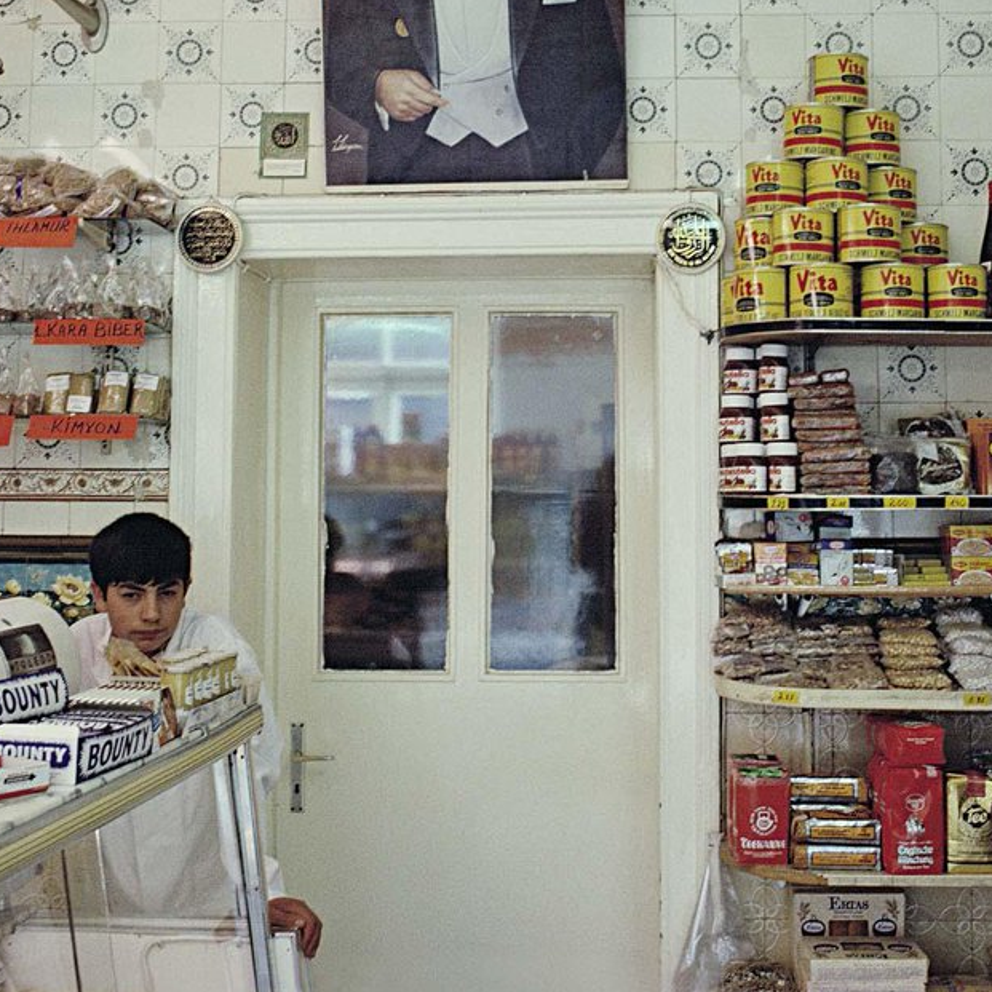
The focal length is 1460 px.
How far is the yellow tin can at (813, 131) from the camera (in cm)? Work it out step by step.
Edges: (782, 131), (844, 131)
Physical size ≈ 16.3 cm
Size in pixels = 844 - 782 = 62 px
Distance = focal length * physical size / size in pixels = 1460 * 16.3 / 62 = 383.8 cm
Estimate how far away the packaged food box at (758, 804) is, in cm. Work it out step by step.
Edges: (758, 756), (758, 865)
Physical size ≈ 26.6 cm
Size in pixels = 865 - 756 = 109 px
Distance = focal length * physical size / size in pixels = 1460 * 26.6 / 109 = 356.3 cm
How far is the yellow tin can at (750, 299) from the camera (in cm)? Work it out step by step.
Edges: (721, 295), (787, 295)
Physical size ≈ 16.7 cm
Size in pixels = 787 - 721 = 66 px
Distance = focal length * physical size / size in pixels = 1460 * 16.7 / 66 = 369.4 cm
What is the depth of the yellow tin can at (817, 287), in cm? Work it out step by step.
Edges: (788, 290), (854, 290)
Physical size ≈ 16.6 cm
Size in pixels = 854 - 788 = 66 px
Distance = focal length * physical size / size in pixels = 1460 * 16.6 / 66 = 367.2 cm
